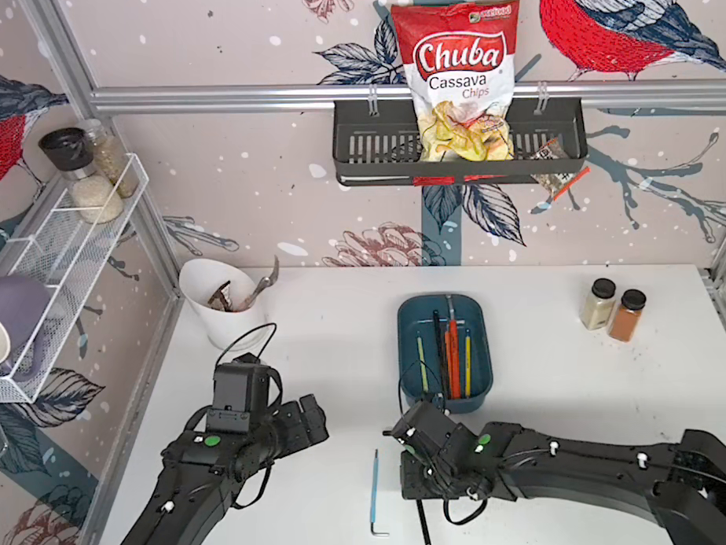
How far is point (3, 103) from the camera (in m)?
0.796
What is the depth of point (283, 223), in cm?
118.2
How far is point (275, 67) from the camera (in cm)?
91.9
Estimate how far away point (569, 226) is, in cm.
121.5
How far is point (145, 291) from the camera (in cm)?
117.1
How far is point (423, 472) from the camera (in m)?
0.771
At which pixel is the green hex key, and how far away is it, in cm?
(423, 356), 109.2 cm
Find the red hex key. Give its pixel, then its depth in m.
(454, 330), 1.107 m
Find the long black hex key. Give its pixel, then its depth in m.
(435, 312), 1.133 m
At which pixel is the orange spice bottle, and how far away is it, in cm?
(625, 326), 110.0 cm
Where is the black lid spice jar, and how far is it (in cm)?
(71, 150), 79.1 cm
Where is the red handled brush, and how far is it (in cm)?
(540, 208), 118.3 cm
